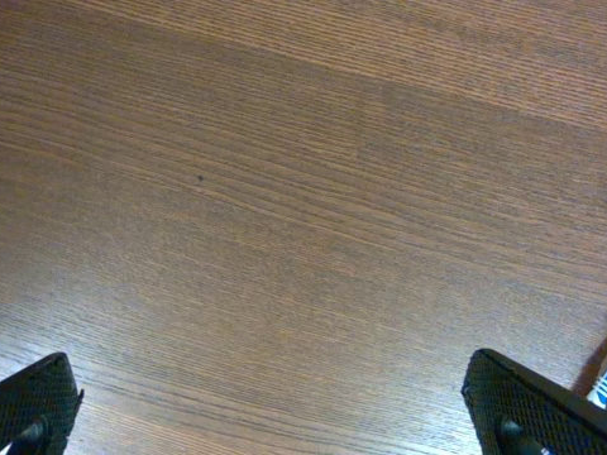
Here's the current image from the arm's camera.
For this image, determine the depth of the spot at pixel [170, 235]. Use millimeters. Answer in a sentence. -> It's 286 millimeters away.
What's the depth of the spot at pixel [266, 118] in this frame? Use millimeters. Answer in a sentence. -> I'd estimate 275 millimeters.
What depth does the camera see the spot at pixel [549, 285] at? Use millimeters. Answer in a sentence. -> It's 277 millimeters away.
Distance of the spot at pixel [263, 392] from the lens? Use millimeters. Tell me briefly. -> Somewhere near 294 millimeters.
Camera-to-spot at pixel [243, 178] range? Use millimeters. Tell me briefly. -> 280 millimeters.
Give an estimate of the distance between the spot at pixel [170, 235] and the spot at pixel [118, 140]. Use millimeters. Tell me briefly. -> Around 76 millimeters.
